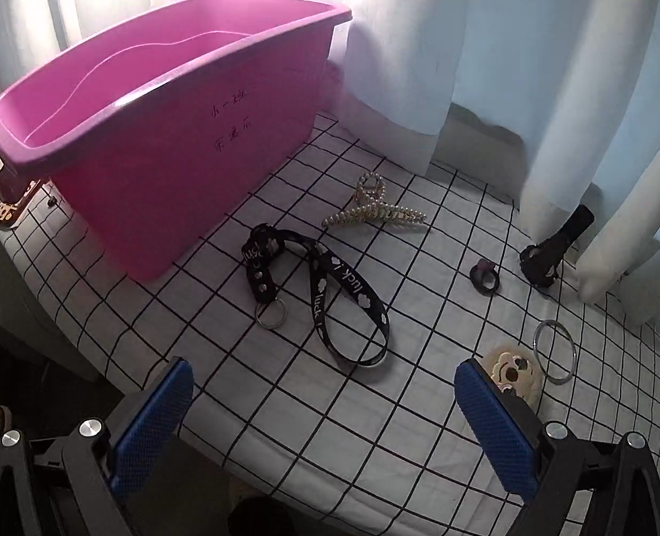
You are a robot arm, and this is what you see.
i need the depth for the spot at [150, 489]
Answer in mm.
around 693 mm
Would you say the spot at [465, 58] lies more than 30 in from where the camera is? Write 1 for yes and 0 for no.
0
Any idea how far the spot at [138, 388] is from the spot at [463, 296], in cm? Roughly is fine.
around 32 cm
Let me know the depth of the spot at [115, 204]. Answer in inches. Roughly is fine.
around 7 in
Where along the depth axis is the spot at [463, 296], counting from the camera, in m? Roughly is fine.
around 0.31 m
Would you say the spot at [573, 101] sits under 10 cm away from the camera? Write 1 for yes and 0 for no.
0
